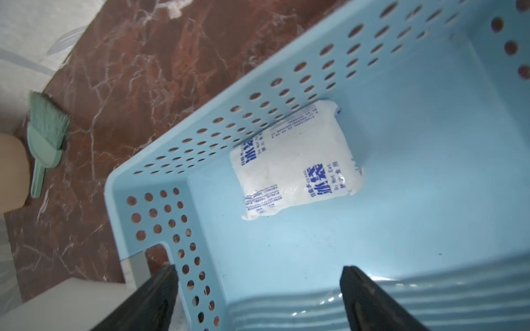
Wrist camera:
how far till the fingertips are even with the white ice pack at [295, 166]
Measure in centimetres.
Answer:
6.9 cm
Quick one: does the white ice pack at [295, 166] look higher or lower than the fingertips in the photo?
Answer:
Higher
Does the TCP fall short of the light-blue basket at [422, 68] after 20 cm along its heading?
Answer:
No
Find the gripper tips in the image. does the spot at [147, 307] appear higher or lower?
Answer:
Lower
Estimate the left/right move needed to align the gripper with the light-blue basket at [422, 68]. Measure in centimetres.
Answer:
12.1 cm to the right
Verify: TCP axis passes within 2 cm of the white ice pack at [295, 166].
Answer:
No
